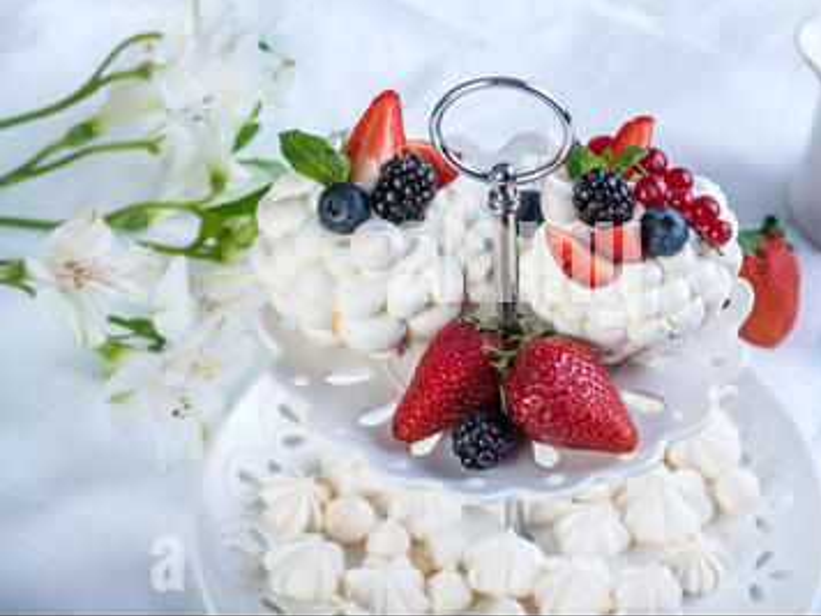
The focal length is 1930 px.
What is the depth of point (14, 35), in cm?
98.2
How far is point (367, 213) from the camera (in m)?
0.669
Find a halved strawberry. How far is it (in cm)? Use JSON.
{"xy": [377, 137], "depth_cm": 68.1}
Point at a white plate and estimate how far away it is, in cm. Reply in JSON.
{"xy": [752, 547], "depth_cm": 77.8}
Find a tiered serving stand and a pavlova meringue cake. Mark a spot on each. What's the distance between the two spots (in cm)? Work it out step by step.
Tiered serving stand: at (649, 393), depth ≈ 68.6 cm
Pavlova meringue cake: at (367, 236), depth ≈ 65.6 cm
Gap across the image ≈ 11.2 cm
Depth gap = 68.6 - 65.6 = 3.0 cm
Straight-line distance = √(gap across the image² + depth gap²) = √(11.2² + 3.0²) = 11.6 cm
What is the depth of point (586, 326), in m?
0.669
